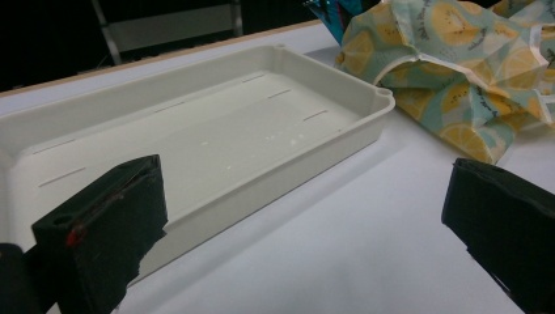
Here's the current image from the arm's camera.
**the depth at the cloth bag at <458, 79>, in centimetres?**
about 25.7 cm

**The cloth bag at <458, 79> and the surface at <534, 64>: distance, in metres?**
about 0.067 m

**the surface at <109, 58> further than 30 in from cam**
yes

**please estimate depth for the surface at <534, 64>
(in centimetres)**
about 25.3 cm

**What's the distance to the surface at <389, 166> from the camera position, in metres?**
about 0.250 m

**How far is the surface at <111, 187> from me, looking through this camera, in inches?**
about 2.8 in

